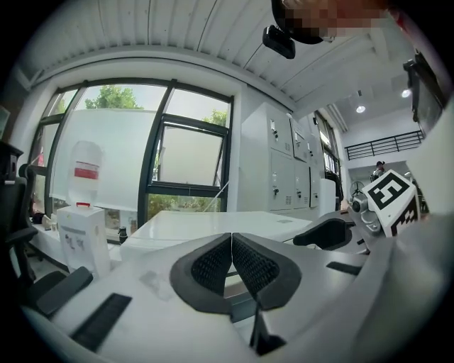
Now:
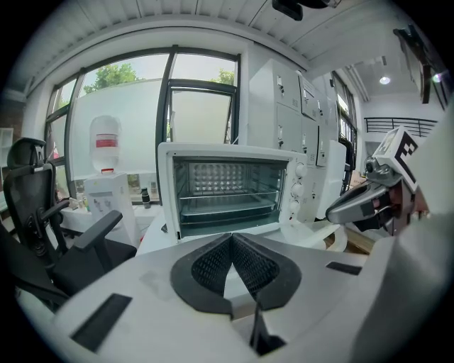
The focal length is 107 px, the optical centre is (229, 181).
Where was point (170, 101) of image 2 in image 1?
[161, 136]
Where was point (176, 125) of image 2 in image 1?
[165, 163]
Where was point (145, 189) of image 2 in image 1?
[124, 229]
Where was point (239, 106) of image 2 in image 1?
[230, 148]
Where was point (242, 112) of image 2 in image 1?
[233, 154]
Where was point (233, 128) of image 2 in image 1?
[223, 170]
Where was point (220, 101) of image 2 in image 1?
[212, 141]
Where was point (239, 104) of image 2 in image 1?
[230, 146]
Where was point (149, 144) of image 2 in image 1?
[134, 178]
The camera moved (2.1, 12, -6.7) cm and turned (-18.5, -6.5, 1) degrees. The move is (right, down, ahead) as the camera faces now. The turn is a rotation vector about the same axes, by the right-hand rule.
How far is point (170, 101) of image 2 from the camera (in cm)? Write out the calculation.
In image 1: (161, 136)
Lens distortion: too large to triangulate
Depth by eye ≈ 106.4 cm
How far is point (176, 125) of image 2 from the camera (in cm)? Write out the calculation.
In image 1: (165, 163)
Lens distortion: too large to triangulate
Depth by eye ≈ 120.7 cm
